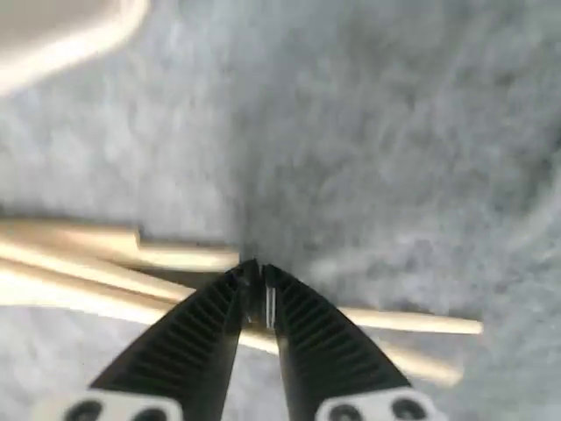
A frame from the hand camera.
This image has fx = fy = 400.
Question: Work out which of the chopsticks near (105, 254) and the spot at pixel (297, 110) is closer to the camera.
Answer: the spot at pixel (297, 110)

Question: Estimate how far from the lens the spot at pixel (253, 316) is. I need it in m.
Answer: about 0.123 m

Question: Who is nearer to the camera, the spot at pixel (408, 268) or the spot at pixel (60, 103)?
Answer: the spot at pixel (60, 103)

Question: Does the spot at pixel (399, 54) appear deeper in the image than the spot at pixel (83, 242)?
Answer: no

